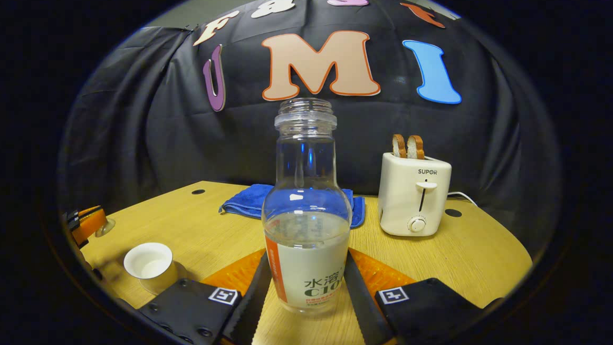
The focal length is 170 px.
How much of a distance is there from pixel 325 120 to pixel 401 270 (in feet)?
0.823

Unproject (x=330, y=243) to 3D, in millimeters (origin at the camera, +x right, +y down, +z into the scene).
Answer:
(14, 46, 87)

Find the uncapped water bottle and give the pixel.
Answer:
[306,216]

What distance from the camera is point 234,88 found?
1.731 feet

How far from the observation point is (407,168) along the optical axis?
0.791 ft

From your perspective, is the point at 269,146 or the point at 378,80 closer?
the point at 378,80

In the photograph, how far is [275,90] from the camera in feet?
1.601

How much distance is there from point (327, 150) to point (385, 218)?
0.855 ft

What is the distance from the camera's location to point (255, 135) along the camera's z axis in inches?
22.05

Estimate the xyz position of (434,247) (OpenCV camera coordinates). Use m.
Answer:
(0.234, 0.153, 0.210)

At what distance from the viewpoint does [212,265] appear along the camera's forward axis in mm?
196

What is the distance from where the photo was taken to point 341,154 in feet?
1.609

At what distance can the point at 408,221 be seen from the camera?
24.9 centimetres

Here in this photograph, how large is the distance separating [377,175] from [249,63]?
64.8cm

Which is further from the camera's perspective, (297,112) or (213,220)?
(213,220)

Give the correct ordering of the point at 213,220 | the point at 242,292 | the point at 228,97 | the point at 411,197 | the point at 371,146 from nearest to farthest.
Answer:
1. the point at 242,292
2. the point at 411,197
3. the point at 213,220
4. the point at 371,146
5. the point at 228,97

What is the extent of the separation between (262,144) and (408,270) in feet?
1.845

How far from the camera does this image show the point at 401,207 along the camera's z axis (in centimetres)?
25.6
